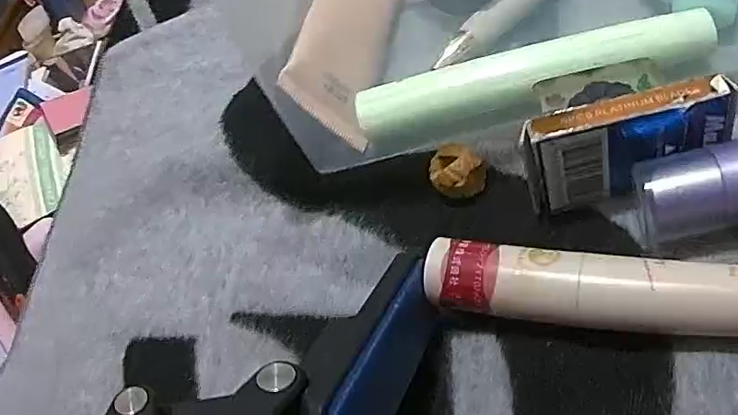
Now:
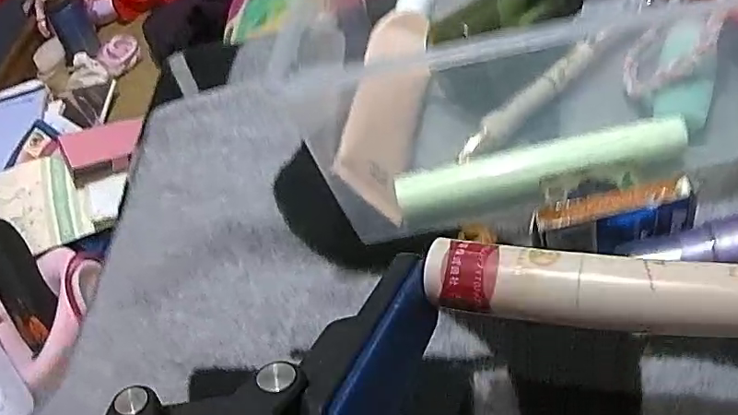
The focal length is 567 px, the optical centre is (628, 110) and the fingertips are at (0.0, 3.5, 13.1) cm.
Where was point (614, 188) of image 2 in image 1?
[628, 91]
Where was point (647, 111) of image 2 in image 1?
[664, 6]
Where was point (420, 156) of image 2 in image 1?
[392, 68]
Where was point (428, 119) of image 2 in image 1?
[403, 26]
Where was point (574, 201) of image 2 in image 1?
[578, 108]
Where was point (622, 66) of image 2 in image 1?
out of view
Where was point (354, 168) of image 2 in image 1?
[305, 83]
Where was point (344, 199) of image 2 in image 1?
[295, 125]
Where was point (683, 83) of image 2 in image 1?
out of view
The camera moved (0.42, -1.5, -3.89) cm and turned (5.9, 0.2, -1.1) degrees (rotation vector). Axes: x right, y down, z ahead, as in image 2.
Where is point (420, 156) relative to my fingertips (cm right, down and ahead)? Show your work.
Match in image 1: (392, 68)
Lens distortion: too large to triangulate
Depth ~ 16.7 cm
Right of the camera ~ -6.5 cm
Down from the camera ~ 1.4 cm
From the fingertips = (right, down, depth) - fingertips = (-6.5, 1.4, 16.7) - (0.0, 3.5, 13.1) = (-6.5, -2.1, 3.6) cm
If I closed now, would that point be between the fingertips? no
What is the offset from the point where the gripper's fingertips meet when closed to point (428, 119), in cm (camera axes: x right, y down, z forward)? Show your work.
Match in image 1: (403, 26)
Lens distortion: too large to triangulate
Depth ~ 15.8 cm
Right of the camera ~ -5.8 cm
Down from the camera ~ 0.3 cm
From the fingertips = (right, down, depth) - fingertips = (-5.8, 0.3, 15.8) - (0.0, 3.5, 13.1) = (-5.8, -3.2, 2.7) cm
If I closed now, would that point be between the fingertips? no
